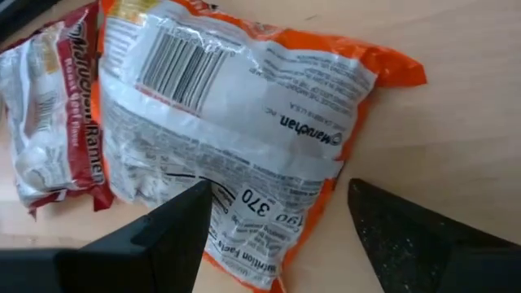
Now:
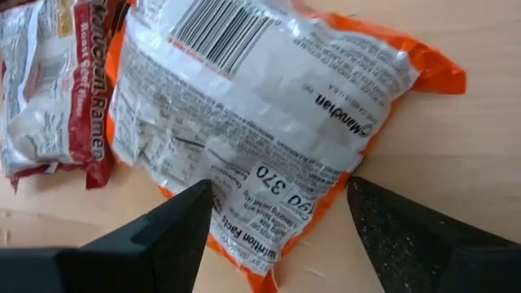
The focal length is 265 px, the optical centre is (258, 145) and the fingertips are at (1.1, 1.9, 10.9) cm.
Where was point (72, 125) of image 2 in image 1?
[71, 156]
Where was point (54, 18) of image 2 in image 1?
[40, 57]
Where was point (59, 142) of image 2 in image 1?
[62, 172]
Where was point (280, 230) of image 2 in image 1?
[274, 245]
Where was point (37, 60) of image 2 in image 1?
[32, 98]
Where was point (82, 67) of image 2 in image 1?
[72, 100]
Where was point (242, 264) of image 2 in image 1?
[246, 282]
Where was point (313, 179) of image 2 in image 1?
[294, 195]
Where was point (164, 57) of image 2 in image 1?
[136, 105]
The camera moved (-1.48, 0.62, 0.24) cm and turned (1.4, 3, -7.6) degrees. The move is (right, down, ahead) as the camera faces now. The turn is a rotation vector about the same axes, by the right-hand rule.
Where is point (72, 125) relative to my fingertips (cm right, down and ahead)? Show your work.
In image 1: (71, 156)
Lens distortion: small
Corrected for the turn = (71, 156) rotated by (-1.4, -3, 7.6) degrees = (49, 136)
Shift in x = 49 - 72 = -23 px
Pixels from centre = 49 - 258 = -209 px
Depth = (focal length × move right - pixels from centre × move ahead) / shift = (265 × (-1.48) - (-209) × 0.24) / (-23) = (-392.2 - (-50.16)) / (-23) = -342.04 / (-23) = 14.9 cm
Right of the camera = (x - centre x) × depth / focal length = (72 - 258) × 14.9 / 265 = -10.5 cm
Down from the camera = (y - centre y) × depth / focal length = (125 - 145) × 14.9 / 265 = -1.1 cm
From the fingertips = (right, down, depth) - fingertips = (-10.5, -1.1, 14.9) - (1.1, 1.9, 10.9) = (-11.6, -3.0, 4.0) cm
Between the fingers? no
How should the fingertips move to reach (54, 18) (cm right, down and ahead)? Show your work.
In image 1: (40, 57)
Lens distortion: small
Corrected for the turn = (40, 57) rotated by (-1.4, -3, 7.6) degrees = (32, 30)
Shift in x = 32 - 54 = -22 px
Pixels from centre = 32 - 258 = -226 px
Depth = (focal length × move right - pixels from centre × move ahead) / shift = (265 × (-1.48) - (-226) × 0.24) / (-22) = (-392.2 - (-54.24)) / (-22) = -337.96 / (-22) = 15.4 cm
Right of the camera ≈ -12.1 cm
Down from the camera ≈ -7.5 cm
From the fingertips = (right, down, depth) - fingertips = (-12.1, -7.5, 15.4) - (1.1, 1.9, 10.9) = (-13.2, -9.4, 4.5) cm
Between the fingers? no
